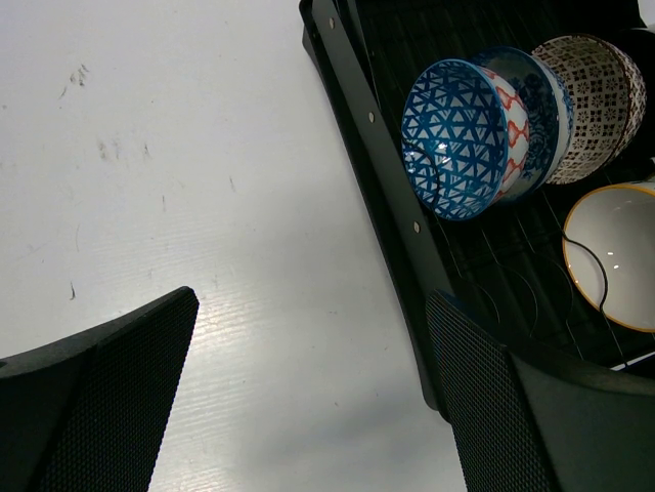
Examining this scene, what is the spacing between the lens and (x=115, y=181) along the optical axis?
0.37 m

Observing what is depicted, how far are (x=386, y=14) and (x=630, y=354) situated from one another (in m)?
0.39

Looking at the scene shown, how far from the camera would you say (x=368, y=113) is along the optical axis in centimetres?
31.7

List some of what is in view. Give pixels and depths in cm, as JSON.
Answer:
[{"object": "blue triangle-patterned bowl", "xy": [455, 138], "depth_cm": 32.8}]

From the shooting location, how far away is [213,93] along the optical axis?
0.40 meters

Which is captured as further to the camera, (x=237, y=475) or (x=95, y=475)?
(x=237, y=475)

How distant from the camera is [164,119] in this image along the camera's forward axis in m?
0.39

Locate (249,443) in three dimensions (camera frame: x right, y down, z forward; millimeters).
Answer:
(-63, 158, 324)

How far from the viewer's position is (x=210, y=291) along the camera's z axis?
35.2cm

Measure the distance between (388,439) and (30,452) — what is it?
0.32 m

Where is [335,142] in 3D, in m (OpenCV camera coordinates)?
(0.009, -0.106, 0.405)

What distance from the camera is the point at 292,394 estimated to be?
1.108 feet

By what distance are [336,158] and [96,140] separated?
22.9 cm

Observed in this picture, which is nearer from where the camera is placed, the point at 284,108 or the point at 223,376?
the point at 223,376

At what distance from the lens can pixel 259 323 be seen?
1.148 feet

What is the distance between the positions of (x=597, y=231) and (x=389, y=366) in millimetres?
207

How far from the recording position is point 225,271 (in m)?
0.36

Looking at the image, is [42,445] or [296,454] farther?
[296,454]
